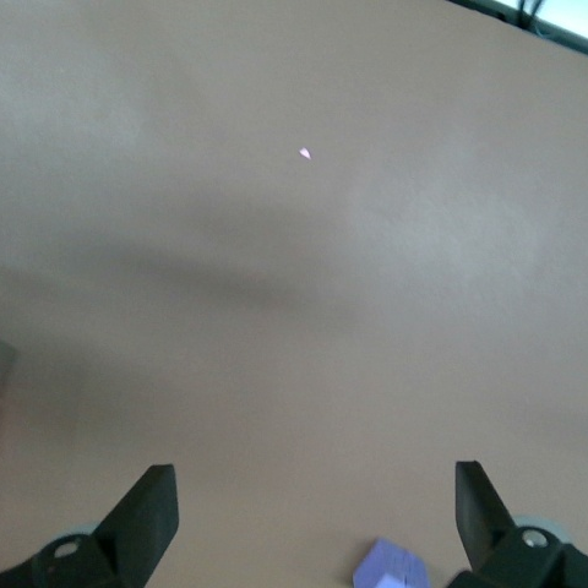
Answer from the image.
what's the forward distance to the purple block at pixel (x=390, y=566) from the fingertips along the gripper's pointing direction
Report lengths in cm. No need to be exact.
32
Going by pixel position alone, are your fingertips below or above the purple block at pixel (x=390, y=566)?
above
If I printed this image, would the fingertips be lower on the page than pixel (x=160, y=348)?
yes
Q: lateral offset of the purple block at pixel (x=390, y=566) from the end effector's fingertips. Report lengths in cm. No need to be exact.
right: 6
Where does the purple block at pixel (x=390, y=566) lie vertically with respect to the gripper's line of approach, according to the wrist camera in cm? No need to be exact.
down: 27
